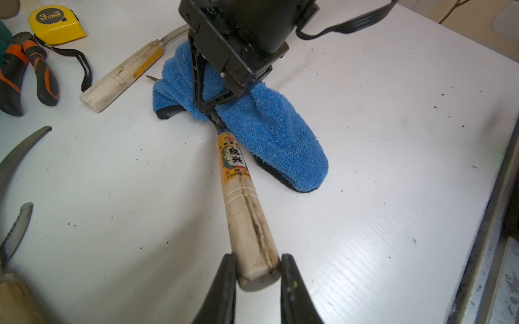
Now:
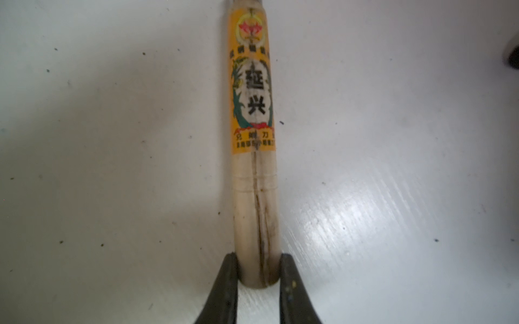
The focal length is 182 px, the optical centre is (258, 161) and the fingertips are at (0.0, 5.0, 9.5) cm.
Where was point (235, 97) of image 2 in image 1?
[224, 159]
